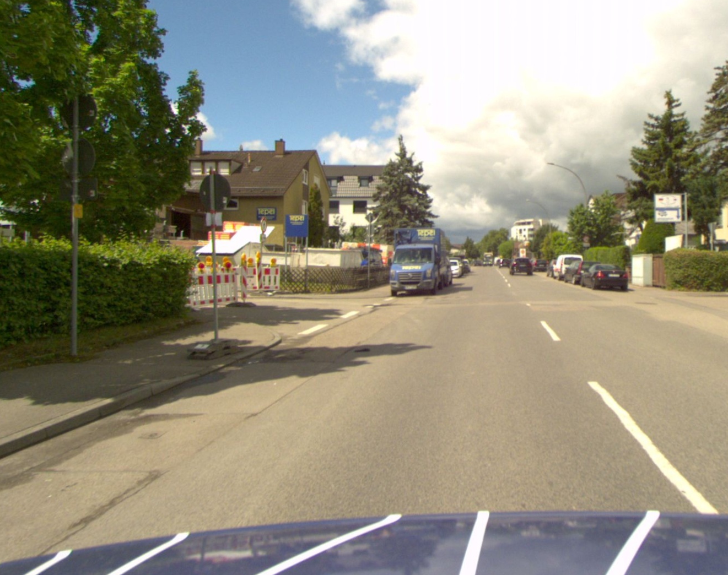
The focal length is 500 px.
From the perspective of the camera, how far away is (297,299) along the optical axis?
20000mm

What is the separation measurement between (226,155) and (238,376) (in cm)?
4228

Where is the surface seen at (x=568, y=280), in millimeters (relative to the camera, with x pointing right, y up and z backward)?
(12877, 424, -29440)

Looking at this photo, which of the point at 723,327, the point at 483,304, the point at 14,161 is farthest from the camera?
the point at 483,304

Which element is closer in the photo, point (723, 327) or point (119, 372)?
point (119, 372)

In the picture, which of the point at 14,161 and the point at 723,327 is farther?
the point at 723,327

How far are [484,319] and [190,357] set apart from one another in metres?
7.14

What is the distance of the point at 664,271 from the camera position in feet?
71.5

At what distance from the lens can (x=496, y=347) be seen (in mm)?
8973

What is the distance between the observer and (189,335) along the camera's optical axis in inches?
467

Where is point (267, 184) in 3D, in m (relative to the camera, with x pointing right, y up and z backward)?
(-6.79, 7.98, -40.97)

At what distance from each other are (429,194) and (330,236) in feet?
32.6

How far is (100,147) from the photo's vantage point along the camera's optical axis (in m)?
12.4

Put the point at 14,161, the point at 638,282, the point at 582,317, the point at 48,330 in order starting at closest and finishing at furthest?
1. the point at 14,161
2. the point at 48,330
3. the point at 582,317
4. the point at 638,282

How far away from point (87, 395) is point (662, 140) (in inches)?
1192

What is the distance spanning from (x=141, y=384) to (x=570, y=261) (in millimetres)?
29457

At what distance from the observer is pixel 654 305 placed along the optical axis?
15.5 m

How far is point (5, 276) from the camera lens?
8.34 metres

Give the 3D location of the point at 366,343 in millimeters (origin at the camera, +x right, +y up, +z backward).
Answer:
(165, -1118, -10419)

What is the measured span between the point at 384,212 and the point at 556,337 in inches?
1461

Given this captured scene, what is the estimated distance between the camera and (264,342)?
36.6 feet

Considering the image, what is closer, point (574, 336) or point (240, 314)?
point (574, 336)

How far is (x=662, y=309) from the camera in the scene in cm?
1412
